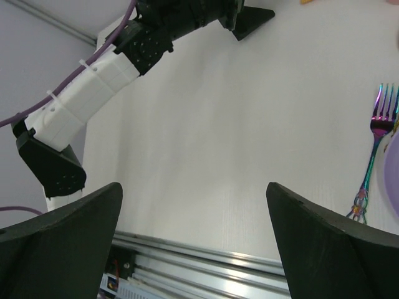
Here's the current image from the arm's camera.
How far away along the pointing direction is the fork seen at (374,155) from the gripper fingertips, in mm? -> 123
